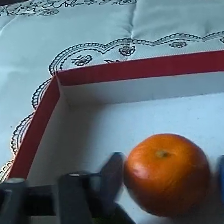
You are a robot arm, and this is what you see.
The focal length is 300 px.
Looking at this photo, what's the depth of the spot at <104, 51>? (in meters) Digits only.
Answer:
0.317
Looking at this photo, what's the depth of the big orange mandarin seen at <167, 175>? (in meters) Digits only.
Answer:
0.136
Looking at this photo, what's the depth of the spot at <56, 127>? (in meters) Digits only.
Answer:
0.219
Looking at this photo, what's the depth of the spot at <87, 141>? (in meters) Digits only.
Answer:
0.215
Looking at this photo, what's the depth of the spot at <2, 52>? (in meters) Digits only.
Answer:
0.371
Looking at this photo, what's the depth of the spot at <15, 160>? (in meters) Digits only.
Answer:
0.168
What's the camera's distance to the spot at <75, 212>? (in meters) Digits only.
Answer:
0.083
